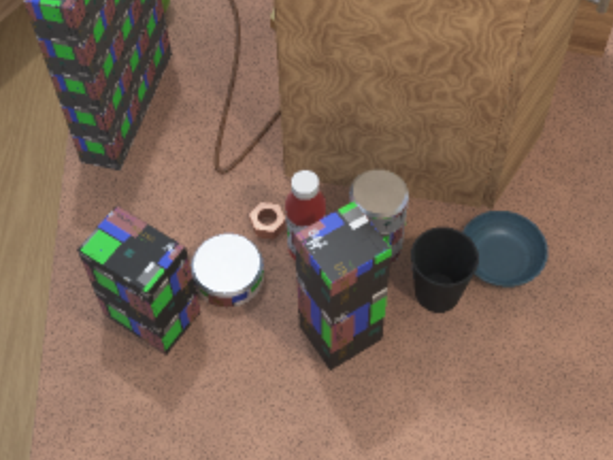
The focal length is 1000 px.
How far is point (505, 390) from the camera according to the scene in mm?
1130

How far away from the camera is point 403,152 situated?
1.184m

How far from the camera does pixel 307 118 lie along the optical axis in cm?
116.4

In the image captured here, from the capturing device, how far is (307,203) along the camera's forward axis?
3.651 ft

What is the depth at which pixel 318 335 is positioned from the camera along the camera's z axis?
1112 millimetres

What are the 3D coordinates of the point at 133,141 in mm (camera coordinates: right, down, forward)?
(-229, -117, 1311)

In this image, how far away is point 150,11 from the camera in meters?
1.262

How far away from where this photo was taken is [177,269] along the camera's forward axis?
3.486 ft

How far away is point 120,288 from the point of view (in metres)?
1.066

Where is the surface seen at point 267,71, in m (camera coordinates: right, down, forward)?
(-0.055, -0.219, 1.371)

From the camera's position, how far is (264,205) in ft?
4.051
